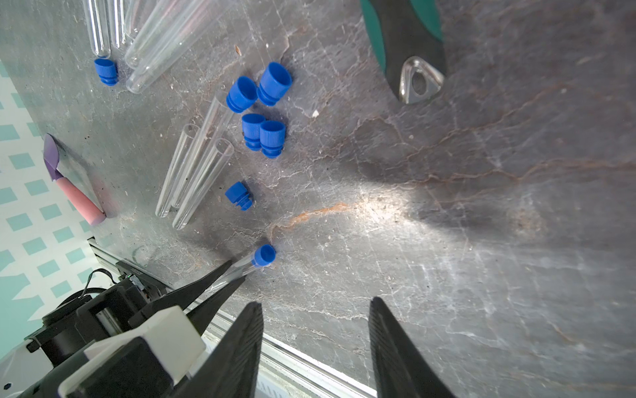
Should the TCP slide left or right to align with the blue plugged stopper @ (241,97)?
Left

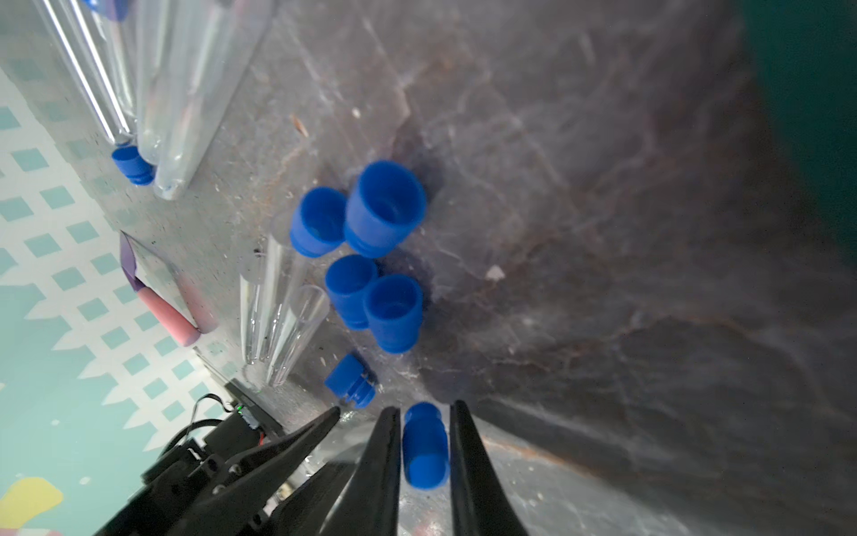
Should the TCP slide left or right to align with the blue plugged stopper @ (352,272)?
Left

